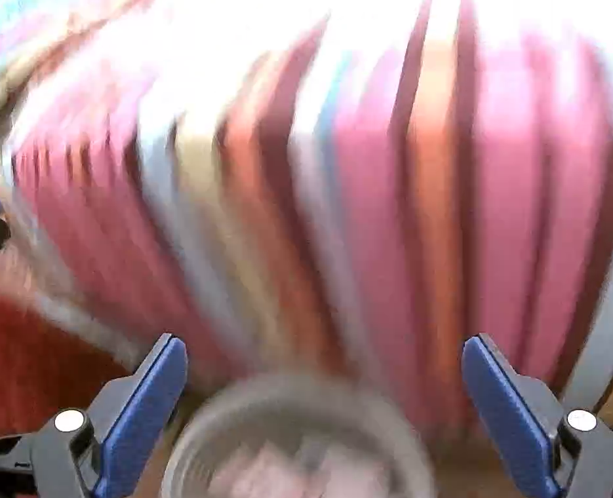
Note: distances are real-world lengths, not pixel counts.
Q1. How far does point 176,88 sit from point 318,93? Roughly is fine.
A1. 10 cm

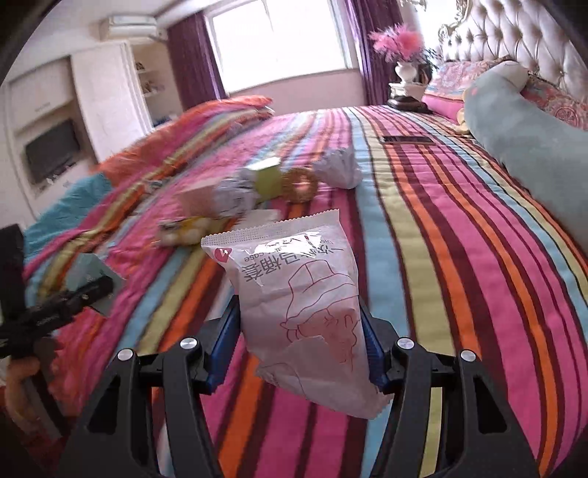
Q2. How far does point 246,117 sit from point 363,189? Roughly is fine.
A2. 99 cm

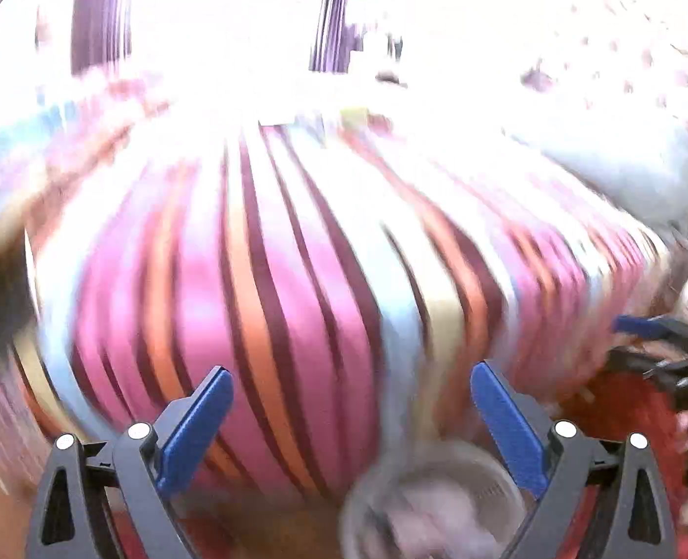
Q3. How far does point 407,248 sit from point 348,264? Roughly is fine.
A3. 5 cm

